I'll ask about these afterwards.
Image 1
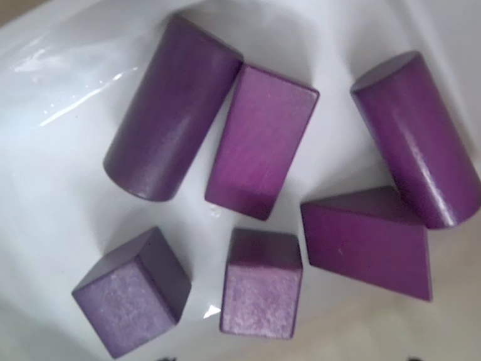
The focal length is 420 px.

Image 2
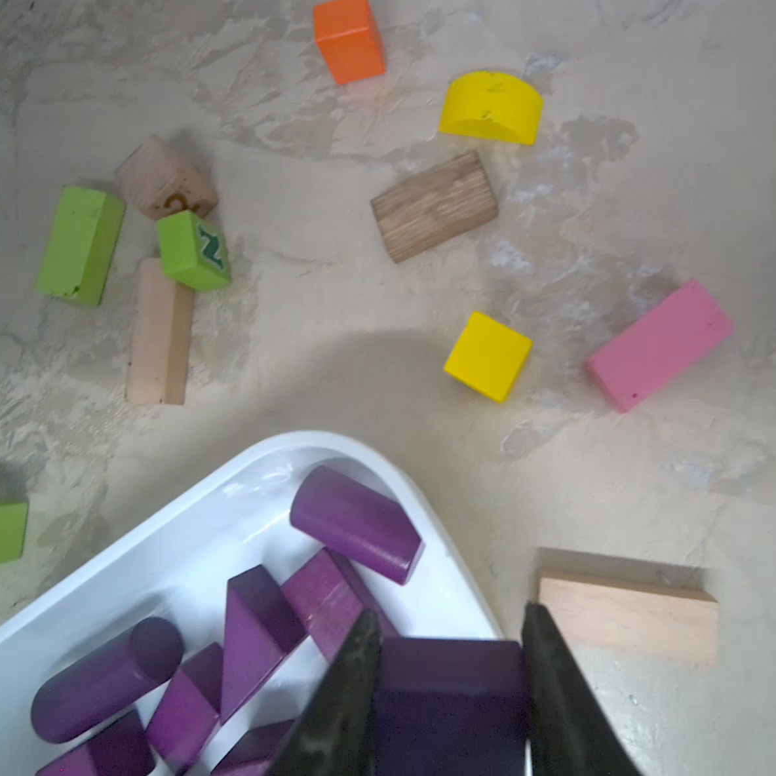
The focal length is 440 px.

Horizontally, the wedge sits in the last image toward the left.
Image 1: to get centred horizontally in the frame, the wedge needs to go left.
